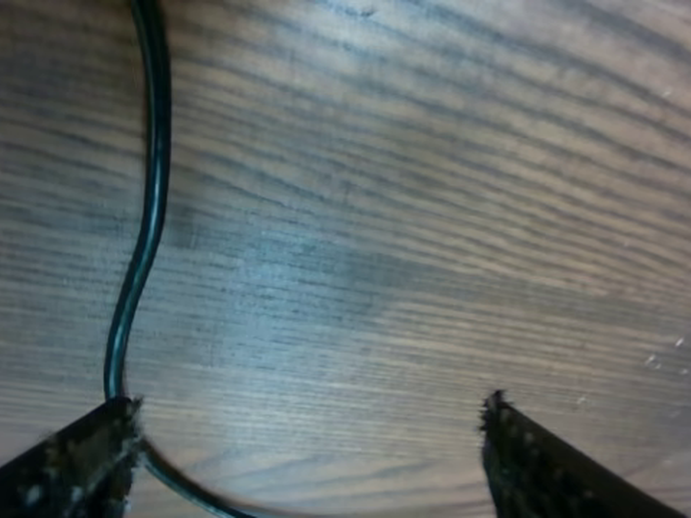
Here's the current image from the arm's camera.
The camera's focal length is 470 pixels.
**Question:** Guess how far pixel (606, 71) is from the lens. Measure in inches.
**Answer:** Approximately 4.2in.

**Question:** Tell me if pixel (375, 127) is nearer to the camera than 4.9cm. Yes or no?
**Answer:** No

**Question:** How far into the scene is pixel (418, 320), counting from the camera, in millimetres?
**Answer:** It's 142mm away.

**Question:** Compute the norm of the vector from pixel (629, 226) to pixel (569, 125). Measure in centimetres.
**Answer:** I get 4.1cm.

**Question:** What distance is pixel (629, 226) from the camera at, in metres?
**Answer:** It's 0.134m away.

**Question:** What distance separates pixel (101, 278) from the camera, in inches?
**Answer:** Approximately 4.5in.

